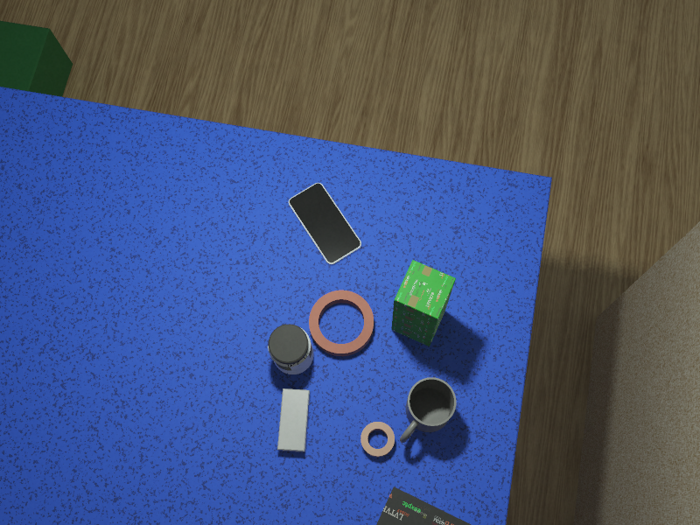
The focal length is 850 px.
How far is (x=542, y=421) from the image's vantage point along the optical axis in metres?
2.242

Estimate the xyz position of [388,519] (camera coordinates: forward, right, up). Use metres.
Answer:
(1.311, 0.060, -0.397)

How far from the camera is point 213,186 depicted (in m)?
1.511

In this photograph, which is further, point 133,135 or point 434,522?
point 133,135

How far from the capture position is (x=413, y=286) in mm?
1240

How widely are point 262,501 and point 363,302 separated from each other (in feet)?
1.178

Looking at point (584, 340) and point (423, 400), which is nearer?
point (423, 400)

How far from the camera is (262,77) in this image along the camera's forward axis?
256.6 cm

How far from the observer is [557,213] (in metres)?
2.412

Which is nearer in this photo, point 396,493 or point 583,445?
point 396,493

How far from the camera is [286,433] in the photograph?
53.46 inches

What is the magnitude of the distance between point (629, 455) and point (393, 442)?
2.216 ft

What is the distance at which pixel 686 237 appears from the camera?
164.8 centimetres

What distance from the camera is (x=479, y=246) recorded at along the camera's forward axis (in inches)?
57.67

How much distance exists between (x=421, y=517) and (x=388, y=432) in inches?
5.46

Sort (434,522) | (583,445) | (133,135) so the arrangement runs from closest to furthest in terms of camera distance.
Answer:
(434,522) < (133,135) < (583,445)

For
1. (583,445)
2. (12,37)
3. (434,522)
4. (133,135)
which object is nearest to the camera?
(434,522)

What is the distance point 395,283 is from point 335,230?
0.460 feet

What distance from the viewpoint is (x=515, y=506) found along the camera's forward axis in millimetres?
2181

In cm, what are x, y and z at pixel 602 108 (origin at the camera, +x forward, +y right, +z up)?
(250.6, 74.5, 45.6)

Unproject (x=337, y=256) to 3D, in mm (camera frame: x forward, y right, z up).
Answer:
(1458, -22, 10)

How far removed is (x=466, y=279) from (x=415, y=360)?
167 millimetres

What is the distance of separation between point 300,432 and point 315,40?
156.4cm
